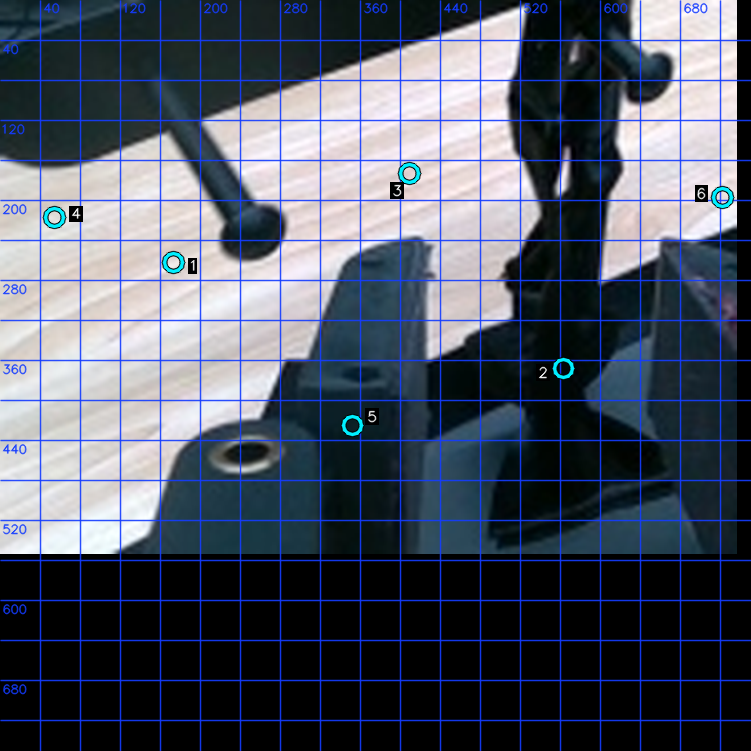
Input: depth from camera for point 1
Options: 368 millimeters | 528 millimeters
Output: 368 millimeters
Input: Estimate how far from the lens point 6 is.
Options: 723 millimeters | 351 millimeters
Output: 351 millimeters
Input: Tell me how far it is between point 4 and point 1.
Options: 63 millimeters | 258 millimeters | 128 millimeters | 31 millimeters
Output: 63 millimeters
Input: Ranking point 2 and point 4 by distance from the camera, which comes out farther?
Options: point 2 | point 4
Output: point 4
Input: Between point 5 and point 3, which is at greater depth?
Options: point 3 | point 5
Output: point 3
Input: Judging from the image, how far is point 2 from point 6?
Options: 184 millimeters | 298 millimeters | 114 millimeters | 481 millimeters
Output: 184 millimeters
